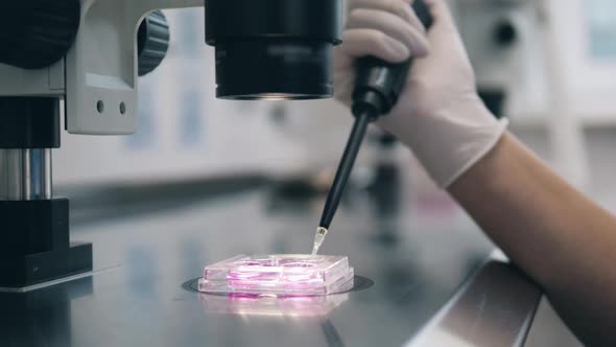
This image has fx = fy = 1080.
How far does the clear plastic plate extend at its longest?
~7 centimetres
Roughly how far is the clear plastic plate at <279, 275> from the black pipette barrel at <345, 168> in the actual scene?
~8 centimetres
